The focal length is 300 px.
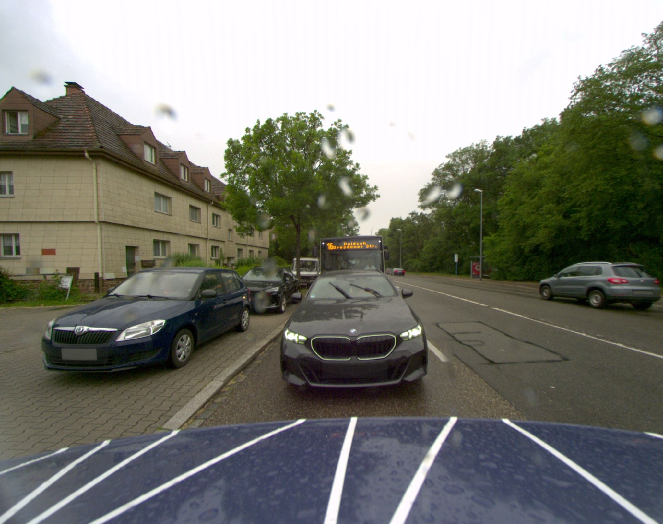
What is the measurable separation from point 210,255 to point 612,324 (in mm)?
24100

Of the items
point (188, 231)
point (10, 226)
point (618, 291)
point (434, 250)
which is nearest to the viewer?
point (618, 291)

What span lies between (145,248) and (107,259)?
257 cm

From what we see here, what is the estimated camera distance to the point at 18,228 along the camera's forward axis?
14017 millimetres

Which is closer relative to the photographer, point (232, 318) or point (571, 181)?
point (232, 318)

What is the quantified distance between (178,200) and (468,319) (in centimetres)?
1844

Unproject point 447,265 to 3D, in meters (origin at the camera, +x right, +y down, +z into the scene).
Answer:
(21.02, 0.69, 51.21)

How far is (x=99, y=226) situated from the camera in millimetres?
13837

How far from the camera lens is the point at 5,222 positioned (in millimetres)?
13890

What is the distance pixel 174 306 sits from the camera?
493 centimetres

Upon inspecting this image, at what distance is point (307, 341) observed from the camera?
3.34m

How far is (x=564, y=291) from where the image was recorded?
447 inches

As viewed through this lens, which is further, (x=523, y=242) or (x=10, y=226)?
(x=523, y=242)

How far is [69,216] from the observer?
13737 mm

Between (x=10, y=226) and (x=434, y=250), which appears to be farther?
(x=434, y=250)

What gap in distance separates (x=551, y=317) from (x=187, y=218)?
2072 cm

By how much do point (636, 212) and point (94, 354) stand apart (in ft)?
74.3

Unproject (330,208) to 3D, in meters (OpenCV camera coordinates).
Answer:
(0.05, -2.72, 15.46)

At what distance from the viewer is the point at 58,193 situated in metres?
13.8

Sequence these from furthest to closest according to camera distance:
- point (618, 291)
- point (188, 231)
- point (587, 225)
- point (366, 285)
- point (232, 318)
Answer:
1. point (188, 231)
2. point (587, 225)
3. point (618, 291)
4. point (232, 318)
5. point (366, 285)

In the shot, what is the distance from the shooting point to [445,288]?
20.0 m

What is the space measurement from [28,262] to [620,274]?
23.3 m

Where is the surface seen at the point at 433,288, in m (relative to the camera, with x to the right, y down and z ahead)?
(7.19, 1.86, 19.80)
